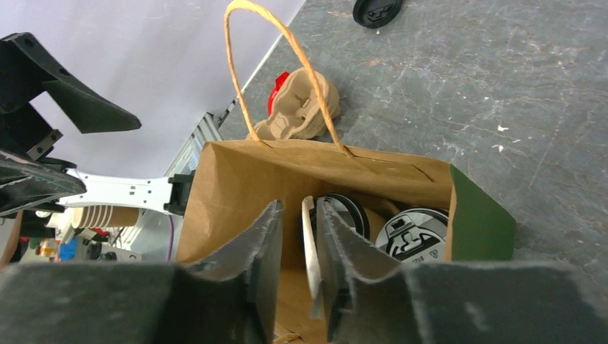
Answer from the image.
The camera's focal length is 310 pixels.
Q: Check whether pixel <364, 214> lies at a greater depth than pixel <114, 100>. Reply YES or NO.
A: NO.
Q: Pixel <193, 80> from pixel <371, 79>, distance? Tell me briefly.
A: About 45.2 centimetres.
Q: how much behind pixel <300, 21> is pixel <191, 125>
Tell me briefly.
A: Around 15.6 centimetres deeper.
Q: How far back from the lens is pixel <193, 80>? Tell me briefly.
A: Depth: 75.3 centimetres.
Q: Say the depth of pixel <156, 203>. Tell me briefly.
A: Around 52.1 centimetres.
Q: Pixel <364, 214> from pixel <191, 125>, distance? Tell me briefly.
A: Around 64.0 centimetres.
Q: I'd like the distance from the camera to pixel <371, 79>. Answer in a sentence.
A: The depth is 51.5 centimetres.
